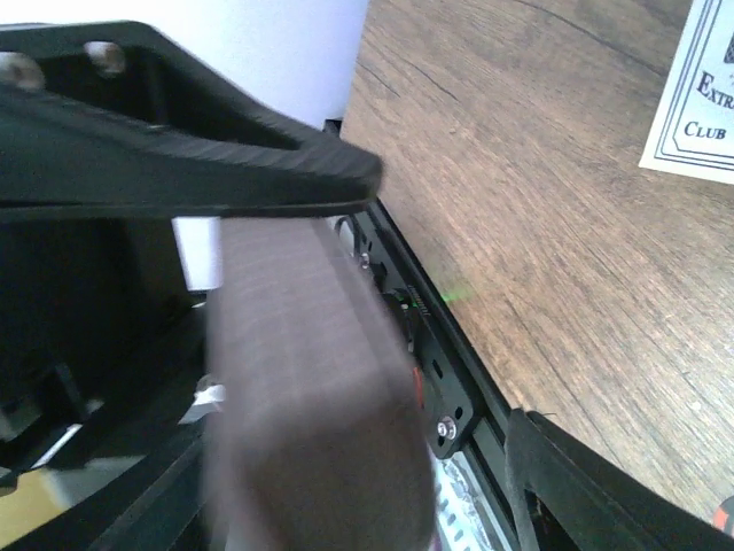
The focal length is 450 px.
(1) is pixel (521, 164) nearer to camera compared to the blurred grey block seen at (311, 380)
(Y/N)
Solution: N
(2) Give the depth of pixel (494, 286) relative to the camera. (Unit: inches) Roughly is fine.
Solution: Approximately 11 in
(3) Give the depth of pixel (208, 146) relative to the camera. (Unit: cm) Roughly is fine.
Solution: Approximately 7 cm
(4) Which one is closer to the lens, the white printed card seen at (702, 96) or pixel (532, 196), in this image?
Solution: The white printed card seen at (702, 96)
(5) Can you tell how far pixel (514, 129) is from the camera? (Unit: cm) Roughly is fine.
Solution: Approximately 25 cm
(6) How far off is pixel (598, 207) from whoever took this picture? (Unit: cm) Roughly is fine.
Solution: Approximately 21 cm
